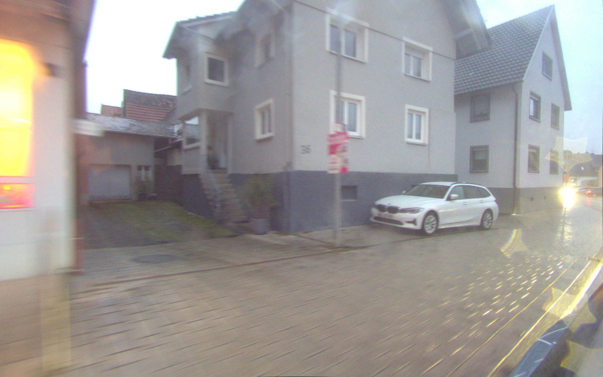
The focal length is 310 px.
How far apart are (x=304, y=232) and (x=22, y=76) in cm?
647

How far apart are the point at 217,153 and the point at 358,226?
8.26 m

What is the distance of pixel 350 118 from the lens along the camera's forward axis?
10.1 metres

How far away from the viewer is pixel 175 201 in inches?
695

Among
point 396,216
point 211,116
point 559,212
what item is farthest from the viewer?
point 559,212

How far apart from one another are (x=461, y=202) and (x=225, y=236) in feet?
22.5

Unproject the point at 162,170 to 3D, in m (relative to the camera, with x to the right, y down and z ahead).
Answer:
(-8.35, -0.84, 19.35)

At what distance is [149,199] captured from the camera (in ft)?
60.7

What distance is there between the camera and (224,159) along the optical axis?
14.4 m

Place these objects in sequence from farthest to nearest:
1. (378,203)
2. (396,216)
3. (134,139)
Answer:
(134,139), (378,203), (396,216)

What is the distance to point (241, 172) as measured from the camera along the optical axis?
12.3m

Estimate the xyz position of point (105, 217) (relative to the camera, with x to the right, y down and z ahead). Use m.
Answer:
(-7.44, 1.20, 12.07)

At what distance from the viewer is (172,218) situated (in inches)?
477

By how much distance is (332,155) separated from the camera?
6.94 meters

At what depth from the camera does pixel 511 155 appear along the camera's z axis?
16.2 meters

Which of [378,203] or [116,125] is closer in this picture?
[378,203]

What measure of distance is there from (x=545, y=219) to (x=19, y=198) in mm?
17250

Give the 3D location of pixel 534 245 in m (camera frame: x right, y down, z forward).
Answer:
(5.66, 1.39, 7.44)

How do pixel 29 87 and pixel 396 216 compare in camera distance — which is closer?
pixel 29 87

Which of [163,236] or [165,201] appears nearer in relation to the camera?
[163,236]

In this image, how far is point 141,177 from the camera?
19022mm

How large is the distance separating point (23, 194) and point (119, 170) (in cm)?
1616

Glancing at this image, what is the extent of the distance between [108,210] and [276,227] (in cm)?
974
